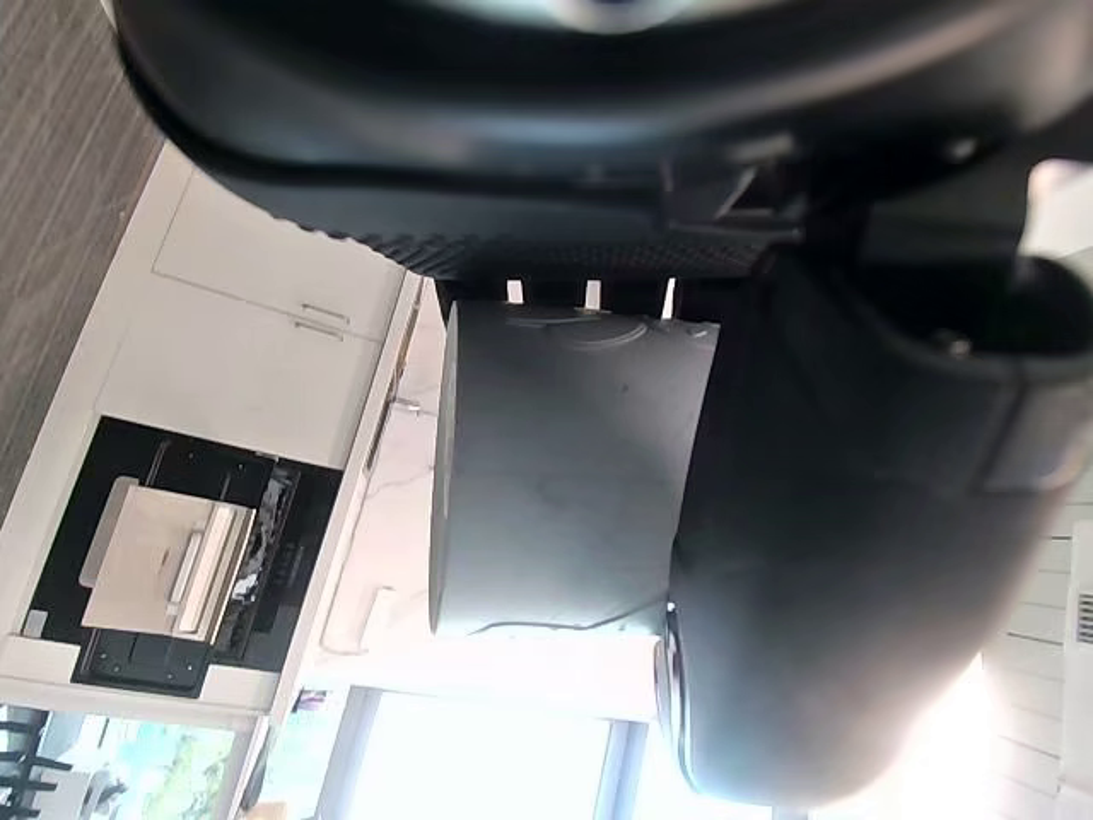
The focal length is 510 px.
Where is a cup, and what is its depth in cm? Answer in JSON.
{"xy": [564, 462], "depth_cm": 7.9}
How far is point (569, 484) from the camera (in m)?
0.079
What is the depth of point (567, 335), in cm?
8.8
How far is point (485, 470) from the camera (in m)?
0.078
